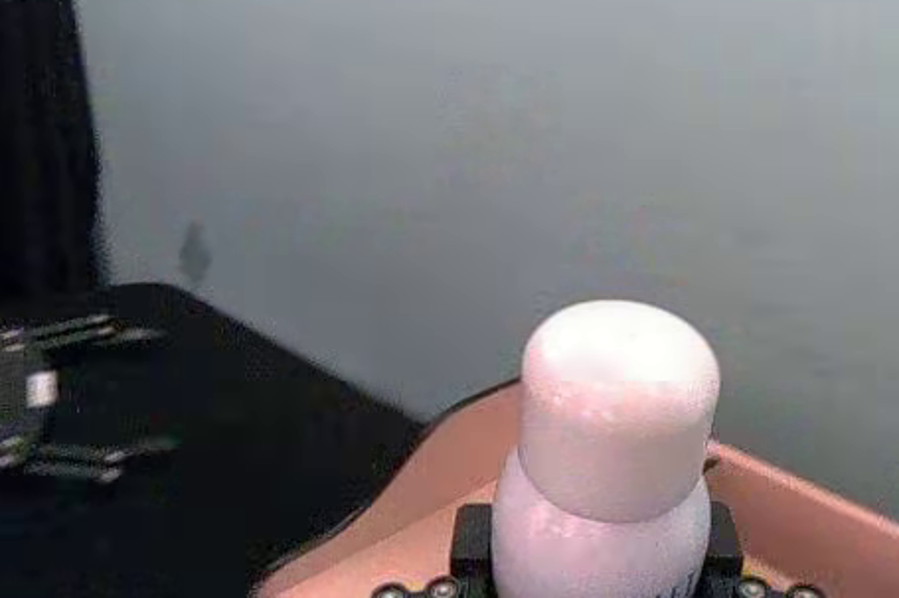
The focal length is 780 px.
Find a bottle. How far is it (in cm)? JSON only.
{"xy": [603, 502], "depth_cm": 12.3}
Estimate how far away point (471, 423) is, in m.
0.393
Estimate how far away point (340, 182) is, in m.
0.645
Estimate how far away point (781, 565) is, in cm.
35.8
